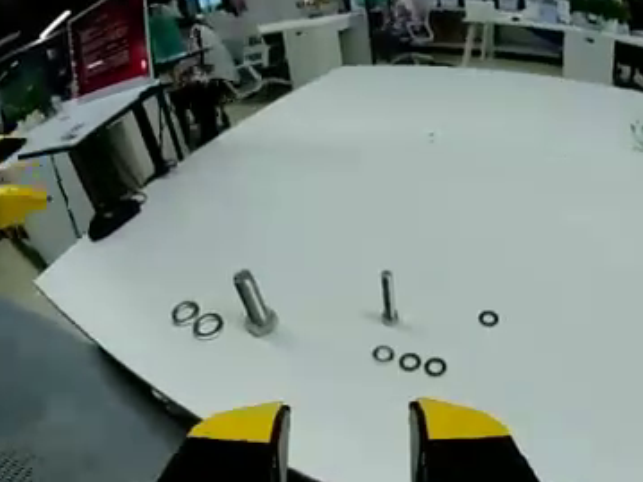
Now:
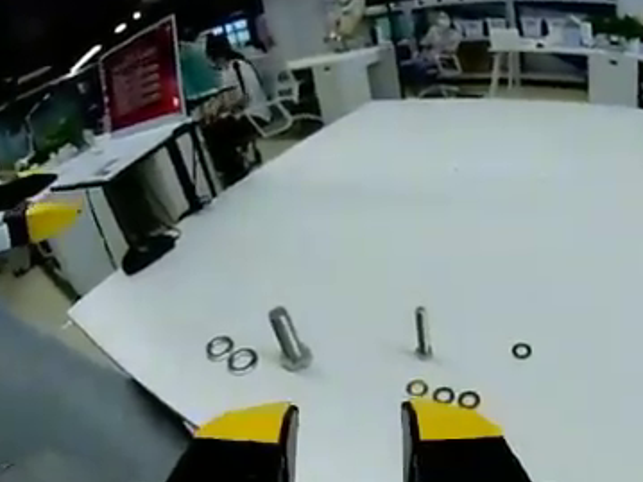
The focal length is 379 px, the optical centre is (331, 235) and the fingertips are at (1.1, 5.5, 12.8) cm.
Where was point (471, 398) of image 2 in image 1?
[437, 365]
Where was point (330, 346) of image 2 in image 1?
[296, 310]
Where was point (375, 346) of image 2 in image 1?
[341, 311]
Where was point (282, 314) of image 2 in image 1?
[247, 278]
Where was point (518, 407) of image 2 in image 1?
[485, 374]
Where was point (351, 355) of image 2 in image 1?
[318, 320]
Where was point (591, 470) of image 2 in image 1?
[561, 441]
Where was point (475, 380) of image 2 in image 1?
[441, 347]
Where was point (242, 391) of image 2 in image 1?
[208, 356]
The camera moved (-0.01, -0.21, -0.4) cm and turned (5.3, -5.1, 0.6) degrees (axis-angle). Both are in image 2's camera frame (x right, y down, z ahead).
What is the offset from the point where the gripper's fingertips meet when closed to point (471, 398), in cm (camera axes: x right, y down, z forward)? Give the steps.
In image 1: (437, 365)
Lens distortion: too large to triangulate
Estimated depth ~ 28.5 cm
Right of the camera ~ 11.8 cm
Down from the camera ~ 13.8 cm
Offset = (right, down, depth) - fingertips = (11.8, 13.8, 28.5) - (1.1, 5.5, 12.8) = (10.7, 8.3, 15.7) cm
Between the fingers? no
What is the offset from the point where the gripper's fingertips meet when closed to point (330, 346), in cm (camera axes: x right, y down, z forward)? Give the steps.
In image 1: (296, 310)
Lens distortion: small
With the camera's turn undone = (296, 310) rotated by (-5.3, 5.1, -0.6) degrees = (330, 347)
Shift in y = 347 - 346 = 1 px, too small to triangulate
Estimated depth ~ 37.9 cm
Right of the camera ~ -0.1 cm
Down from the camera ~ 11.4 cm
Offset = (right, down, depth) - fingertips = (-0.1, 11.4, 37.9) - (1.1, 5.5, 12.8) = (-1.2, 5.9, 25.1) cm
Between the fingers? no
